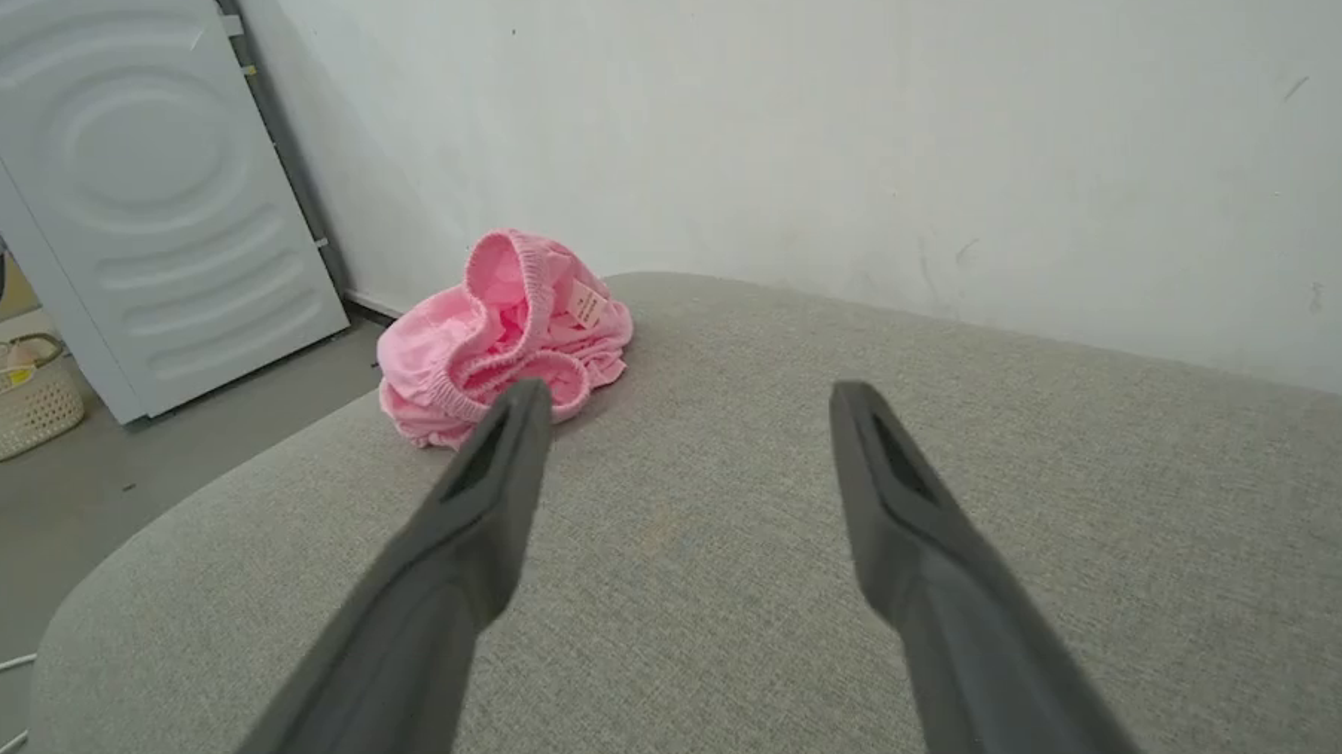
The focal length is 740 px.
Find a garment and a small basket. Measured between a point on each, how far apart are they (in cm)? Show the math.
Garment: pixel (500, 336), depth: about 41.4 cm
Small basket: pixel (8, 393), depth: about 145.7 cm
Gap in the image plane: about 130.3 cm
Depth gap = 145.7 - 41.4 = 104.3 cm
Straight-line distance = sqrt(gap in the image plane^2 + depth gap^2) = sqrt(130.3^2 + 104.3^2) = 166.9 cm
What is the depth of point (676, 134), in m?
0.774
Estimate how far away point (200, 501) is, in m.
0.467
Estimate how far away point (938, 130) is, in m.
0.568
